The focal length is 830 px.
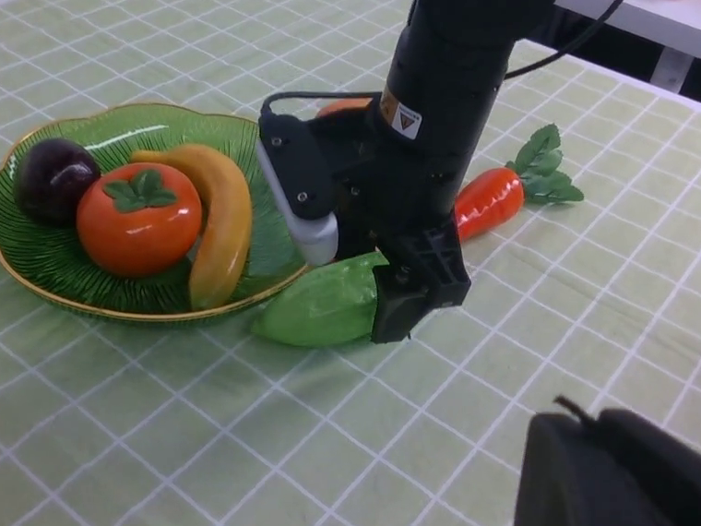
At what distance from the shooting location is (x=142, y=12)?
3.029ft

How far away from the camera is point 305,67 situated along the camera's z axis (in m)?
0.87

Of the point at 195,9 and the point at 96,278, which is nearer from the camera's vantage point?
the point at 96,278

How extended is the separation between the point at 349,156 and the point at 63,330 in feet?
0.75

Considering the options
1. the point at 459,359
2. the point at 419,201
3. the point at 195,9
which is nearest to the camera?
the point at 419,201

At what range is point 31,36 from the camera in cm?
85.2

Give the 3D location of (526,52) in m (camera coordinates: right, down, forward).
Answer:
(0.190, -0.230, 0.936)

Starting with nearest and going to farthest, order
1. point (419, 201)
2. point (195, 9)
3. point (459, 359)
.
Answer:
1. point (419, 201)
2. point (459, 359)
3. point (195, 9)

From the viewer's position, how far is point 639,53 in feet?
3.79

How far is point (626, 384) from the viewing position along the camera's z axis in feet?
1.91

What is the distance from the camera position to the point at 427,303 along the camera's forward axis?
48.4 centimetres

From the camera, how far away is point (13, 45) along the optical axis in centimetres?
83.3

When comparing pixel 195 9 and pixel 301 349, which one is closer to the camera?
pixel 301 349

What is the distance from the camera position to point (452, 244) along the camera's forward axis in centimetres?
48.5

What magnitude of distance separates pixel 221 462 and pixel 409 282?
0.495 ft

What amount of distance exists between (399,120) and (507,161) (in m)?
0.31

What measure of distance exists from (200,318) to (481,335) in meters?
0.20

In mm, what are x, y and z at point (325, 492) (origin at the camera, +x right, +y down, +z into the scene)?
(-15, 131, 477)

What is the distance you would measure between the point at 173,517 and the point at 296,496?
7.0cm

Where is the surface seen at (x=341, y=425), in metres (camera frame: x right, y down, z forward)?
(-0.006, 0.101, 0.517)

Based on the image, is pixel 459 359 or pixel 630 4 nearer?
pixel 459 359

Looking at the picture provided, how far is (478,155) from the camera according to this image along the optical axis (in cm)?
76.8

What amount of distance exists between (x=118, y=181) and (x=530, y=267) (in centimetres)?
32.2
